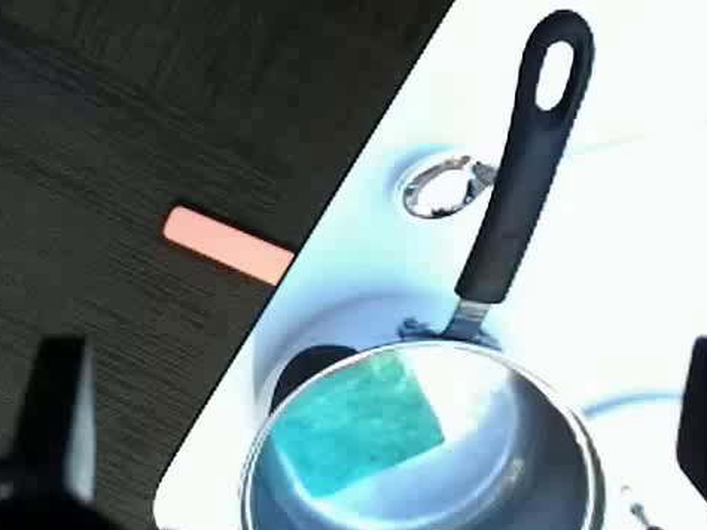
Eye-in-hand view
front-most of the surface at column 399, row 252, the surface at column 317, row 124: The surface at column 399, row 252
the sponge seen at column 360, row 426 distance from lens: 61.8 cm
depth to the surface at column 133, row 471: 130.3 cm
viewer distance to the surface at column 375, row 496: 64.8 cm
the surface at column 512, row 317 camera distance: 62.1 cm
the surface at column 450, row 279 depth: 59.1 cm
